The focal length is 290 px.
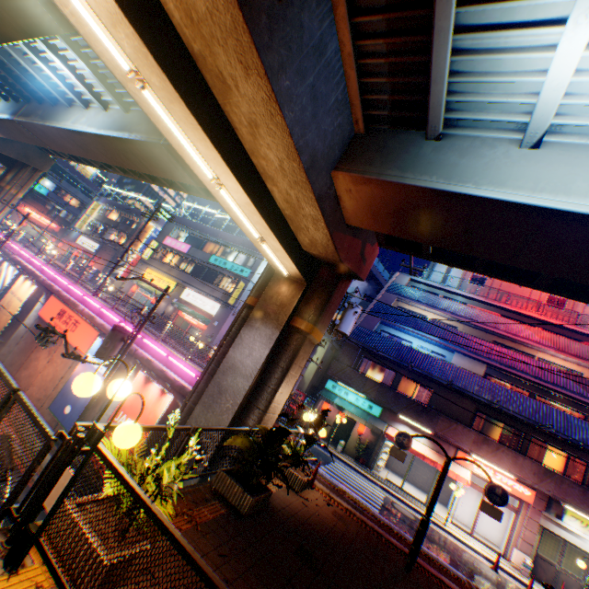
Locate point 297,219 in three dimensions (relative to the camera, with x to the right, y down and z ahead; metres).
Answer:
(0.09, -2.10, 8.25)

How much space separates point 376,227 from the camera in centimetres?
820

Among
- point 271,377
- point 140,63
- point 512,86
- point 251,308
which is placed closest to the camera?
point 140,63

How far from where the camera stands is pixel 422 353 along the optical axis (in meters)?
21.3

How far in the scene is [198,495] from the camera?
612cm

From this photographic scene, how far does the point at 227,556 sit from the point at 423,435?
6.73m

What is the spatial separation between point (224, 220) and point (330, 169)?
65161 mm

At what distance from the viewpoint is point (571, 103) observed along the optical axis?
192 inches

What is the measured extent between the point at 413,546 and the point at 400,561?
25.2 inches

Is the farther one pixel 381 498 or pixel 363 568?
pixel 381 498

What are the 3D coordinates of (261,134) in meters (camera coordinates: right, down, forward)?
(-0.64, -3.13, 5.78)

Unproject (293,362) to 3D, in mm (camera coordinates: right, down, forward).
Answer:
(-50, 2453, 10680)

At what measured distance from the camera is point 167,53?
180 inches

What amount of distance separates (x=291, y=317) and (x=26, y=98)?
20453mm

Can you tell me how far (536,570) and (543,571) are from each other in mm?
323

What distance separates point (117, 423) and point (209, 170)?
543 centimetres

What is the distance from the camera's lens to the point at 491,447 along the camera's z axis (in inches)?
675

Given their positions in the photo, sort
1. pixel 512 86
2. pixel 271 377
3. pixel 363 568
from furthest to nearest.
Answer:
pixel 271 377 > pixel 363 568 > pixel 512 86

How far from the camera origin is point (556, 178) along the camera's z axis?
520 centimetres

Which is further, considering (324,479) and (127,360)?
(127,360)

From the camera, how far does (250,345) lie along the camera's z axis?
10.9 m

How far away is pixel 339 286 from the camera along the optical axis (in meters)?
11.5

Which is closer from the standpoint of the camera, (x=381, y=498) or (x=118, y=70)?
(x=118, y=70)
